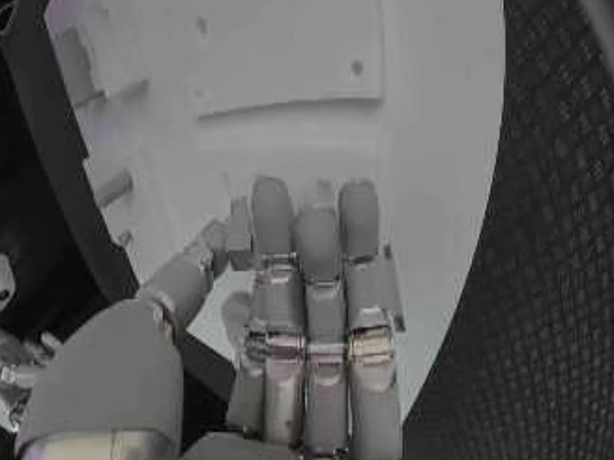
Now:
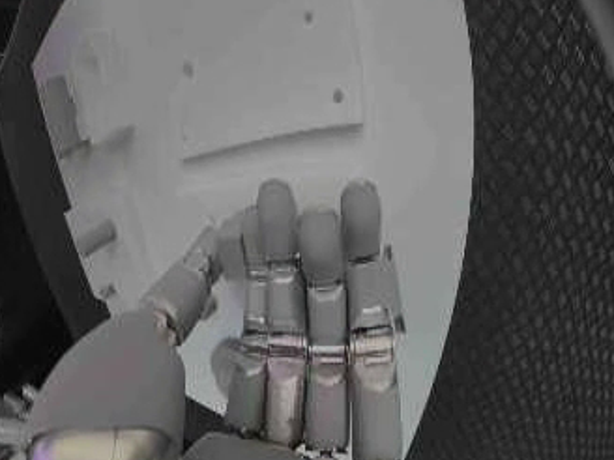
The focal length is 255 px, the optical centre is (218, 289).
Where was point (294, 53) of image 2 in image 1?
[313, 17]
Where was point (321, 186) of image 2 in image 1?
[338, 159]
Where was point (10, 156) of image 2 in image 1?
[26, 104]
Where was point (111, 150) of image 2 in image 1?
[126, 103]
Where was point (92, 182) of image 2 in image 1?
[109, 132]
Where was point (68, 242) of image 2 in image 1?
[86, 190]
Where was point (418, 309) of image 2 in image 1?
[426, 293]
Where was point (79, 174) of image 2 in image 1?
[95, 125]
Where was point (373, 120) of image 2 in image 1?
[394, 97]
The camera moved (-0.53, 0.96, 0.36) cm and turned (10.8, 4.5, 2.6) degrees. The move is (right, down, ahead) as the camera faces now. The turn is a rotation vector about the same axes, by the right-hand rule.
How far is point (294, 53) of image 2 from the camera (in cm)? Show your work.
Same point in image 1: (313, 17)
Lens distortion: too large to triangulate
Estimated depth ≈ 9.1 cm
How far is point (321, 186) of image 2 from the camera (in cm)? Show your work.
Same point in image 1: (338, 159)
Lens distortion: too large to triangulate
Estimated depth ≈ 11.0 cm
